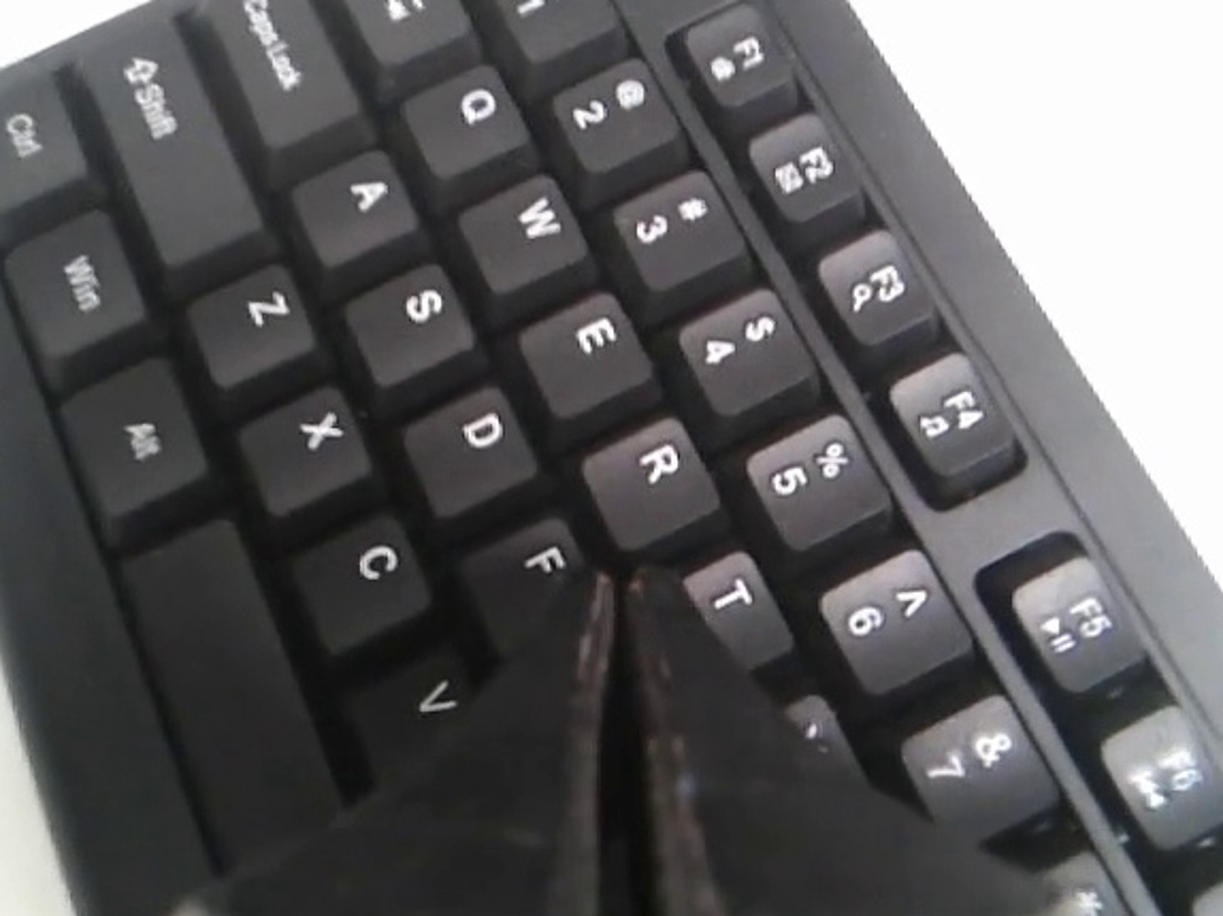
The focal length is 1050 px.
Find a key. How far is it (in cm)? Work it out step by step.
Position in the image: (246, 738)
Edge pixels: (165, 716), (291, 669)
Size in pixels = √((291 − 165)² + (716 − 669)²) = 134 px
True size ≈ 1.7 cm
Depth = focal length × true size / size in pixels = 1050 × 1.7 / 134 = 13.3 cm
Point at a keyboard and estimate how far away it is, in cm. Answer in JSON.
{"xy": [416, 277], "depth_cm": 14.1}
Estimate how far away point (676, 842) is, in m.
0.064
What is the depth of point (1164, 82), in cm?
16.7
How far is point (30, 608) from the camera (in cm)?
13.9
